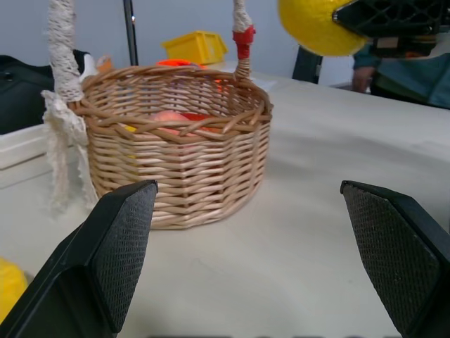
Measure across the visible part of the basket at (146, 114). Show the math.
Physical size ≈ 18.9 cm
Endpoints: (44, 114), (271, 114)
Apparent size = 271 - 44 = 227 px
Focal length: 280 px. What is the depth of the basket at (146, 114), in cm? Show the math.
Depth = focal length · physical size / apparent size = 280 · 18.9 / 227 = 23.3 cm
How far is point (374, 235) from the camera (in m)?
0.082
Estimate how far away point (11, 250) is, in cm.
21.7
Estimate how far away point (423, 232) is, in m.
0.063
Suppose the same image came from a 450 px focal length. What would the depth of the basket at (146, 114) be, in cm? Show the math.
Depth = focal length · physical size / apparent size = 450 · 18.9 / 227 = 37.5 cm
